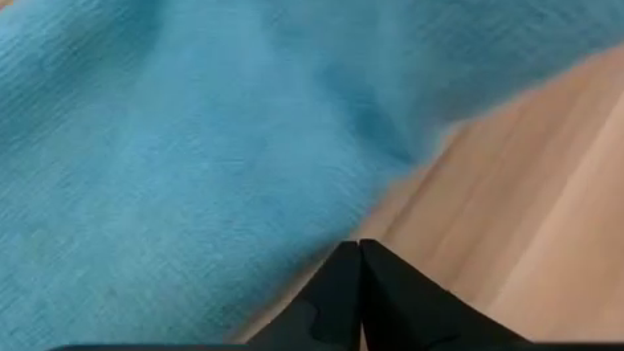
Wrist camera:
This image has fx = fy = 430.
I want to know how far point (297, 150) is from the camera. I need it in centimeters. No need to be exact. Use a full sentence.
The distance from the camera to point (297, 150) is 11 cm.

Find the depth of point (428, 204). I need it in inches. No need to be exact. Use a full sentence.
From where the picture was taken, point (428, 204) is about 5 in away.

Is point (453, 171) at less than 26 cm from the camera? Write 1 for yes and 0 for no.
1

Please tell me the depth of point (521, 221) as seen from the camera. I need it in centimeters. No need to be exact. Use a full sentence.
The distance between the lens and point (521, 221) is 12 cm.

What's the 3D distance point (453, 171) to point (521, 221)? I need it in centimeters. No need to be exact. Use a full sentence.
distance from point (453, 171) to point (521, 221) is roughly 2 cm

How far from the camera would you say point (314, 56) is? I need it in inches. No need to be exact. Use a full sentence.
In this image, the depth of point (314, 56) is roughly 5 in.

